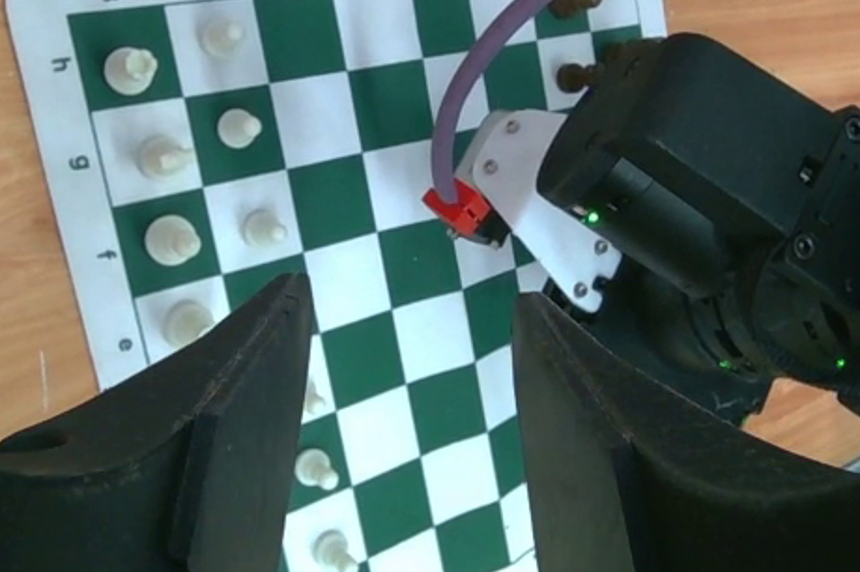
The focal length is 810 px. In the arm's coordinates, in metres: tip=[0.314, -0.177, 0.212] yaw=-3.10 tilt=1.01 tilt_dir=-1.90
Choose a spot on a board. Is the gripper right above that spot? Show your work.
Board: pixel (361, 25)
Going straight down, the gripper lands at: (169, 257)
Offset right in the picture ≈ 0.084 m
Offset up in the picture ≈ 0.104 m
Picture right, in the arm's axes = (cos(yaw), sin(yaw)) = (cos(-3.10), sin(-3.10)) = (-0.999, -0.042)
Picture up, in the arm's axes = (-sin(yaw), cos(yaw)) = (0.042, -0.999)
Move = offset right · picture right + offset up · picture up = 0.084 · (-0.999, -0.042) + 0.104 · (0.042, -0.999) = (-0.080, -0.107) m
Goal = tip + move = (0.314, -0.177) + (-0.080, -0.107) = (0.234, -0.284) m
Length of the move = √((-0.080)² + (-0.107)²) = 0.134 m
Lined up (within 0.02 m)? 0.134 ≥ 0.02, so no
